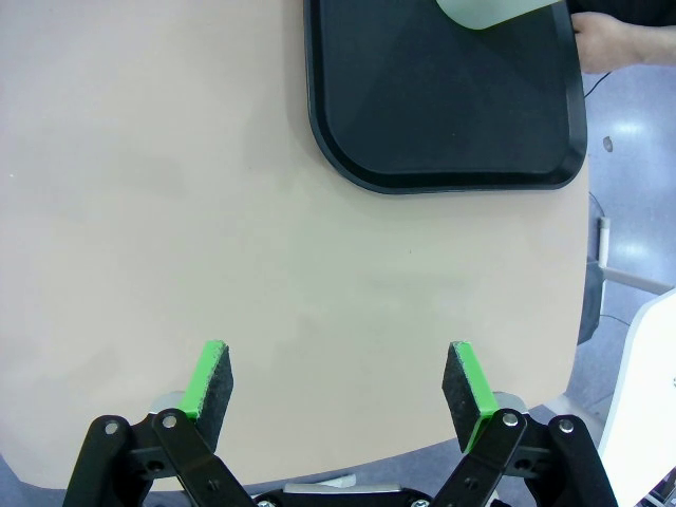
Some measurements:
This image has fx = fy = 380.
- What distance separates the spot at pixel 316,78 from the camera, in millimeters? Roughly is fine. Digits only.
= 239
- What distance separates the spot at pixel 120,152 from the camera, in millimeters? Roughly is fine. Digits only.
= 222
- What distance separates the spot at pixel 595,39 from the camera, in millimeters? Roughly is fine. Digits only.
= 302
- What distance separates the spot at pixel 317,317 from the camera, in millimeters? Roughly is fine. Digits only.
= 281
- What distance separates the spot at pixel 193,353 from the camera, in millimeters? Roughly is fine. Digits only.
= 260
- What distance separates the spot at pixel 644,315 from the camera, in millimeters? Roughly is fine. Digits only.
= 409
